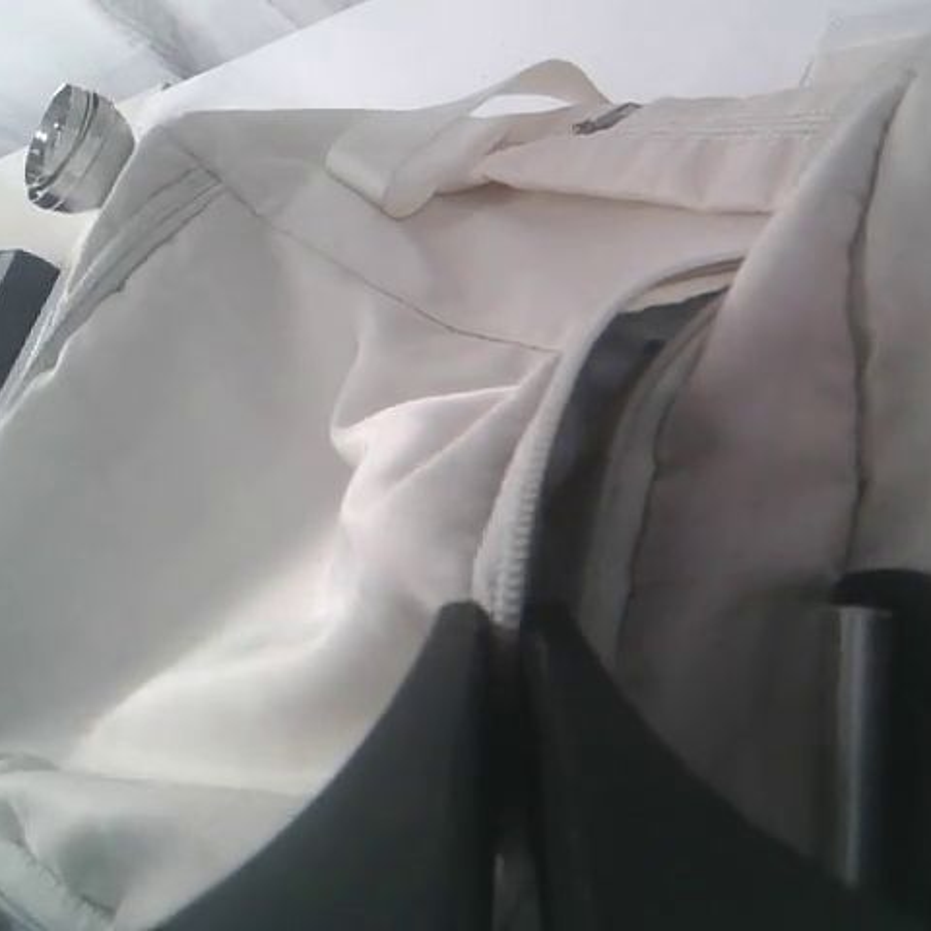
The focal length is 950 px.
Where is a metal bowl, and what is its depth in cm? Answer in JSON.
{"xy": [82, 146], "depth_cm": 103.4}
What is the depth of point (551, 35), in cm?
61.4
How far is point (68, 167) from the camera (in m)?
1.04
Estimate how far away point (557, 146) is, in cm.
34.7
